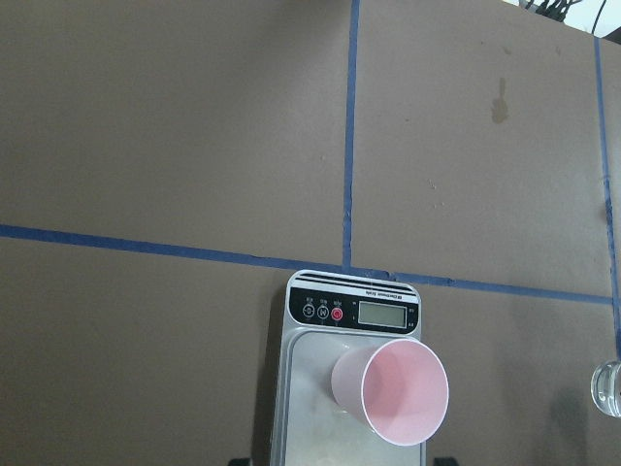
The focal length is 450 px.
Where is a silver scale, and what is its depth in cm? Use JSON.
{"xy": [303, 374], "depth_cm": 41.6}
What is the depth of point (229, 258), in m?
0.444
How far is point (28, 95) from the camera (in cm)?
40.8
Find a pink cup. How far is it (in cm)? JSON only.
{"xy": [392, 389], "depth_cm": 41.5}
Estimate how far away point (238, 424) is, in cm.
41.7
